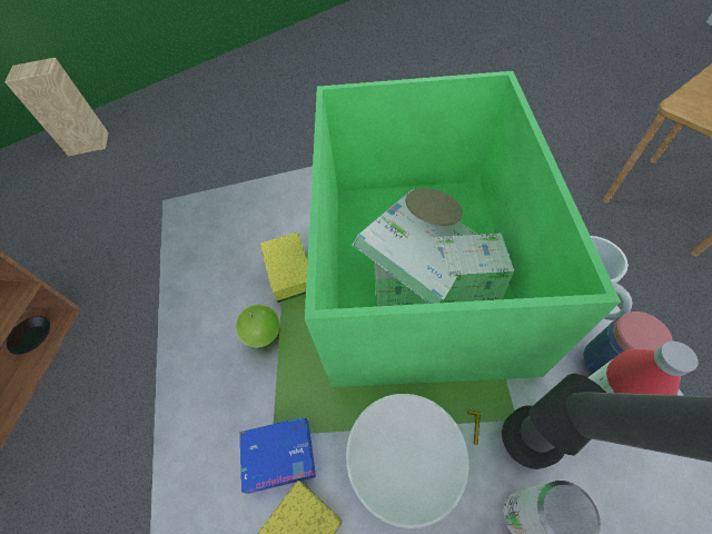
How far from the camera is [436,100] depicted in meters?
0.615

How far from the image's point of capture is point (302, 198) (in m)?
0.774

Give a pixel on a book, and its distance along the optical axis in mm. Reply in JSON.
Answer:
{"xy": [411, 250], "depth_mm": 552}

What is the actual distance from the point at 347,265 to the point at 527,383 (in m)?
0.331

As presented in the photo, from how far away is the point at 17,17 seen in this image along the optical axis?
1924 millimetres

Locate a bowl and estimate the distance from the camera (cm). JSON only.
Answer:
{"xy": [407, 461], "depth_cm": 49.4}

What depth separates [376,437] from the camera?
506 millimetres

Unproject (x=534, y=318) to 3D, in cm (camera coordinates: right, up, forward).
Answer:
(18.0, -5.2, 38.8)

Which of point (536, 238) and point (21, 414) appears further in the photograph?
point (21, 414)

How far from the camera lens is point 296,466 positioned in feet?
1.567

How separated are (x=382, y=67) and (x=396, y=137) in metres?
2.033

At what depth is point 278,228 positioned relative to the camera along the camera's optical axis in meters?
0.734

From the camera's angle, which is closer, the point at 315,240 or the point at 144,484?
the point at 315,240

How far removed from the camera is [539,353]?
0.468m

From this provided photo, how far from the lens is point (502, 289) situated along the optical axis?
58.6cm

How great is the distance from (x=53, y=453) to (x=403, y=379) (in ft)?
4.441

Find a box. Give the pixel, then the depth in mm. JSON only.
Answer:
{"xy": [276, 455], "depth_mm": 486}

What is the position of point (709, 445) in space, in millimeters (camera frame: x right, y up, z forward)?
(219, -111, 239)

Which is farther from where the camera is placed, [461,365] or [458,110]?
[458,110]

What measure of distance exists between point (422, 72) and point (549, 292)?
223.4cm

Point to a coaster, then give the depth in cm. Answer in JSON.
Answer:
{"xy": [434, 207], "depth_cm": 63.6}
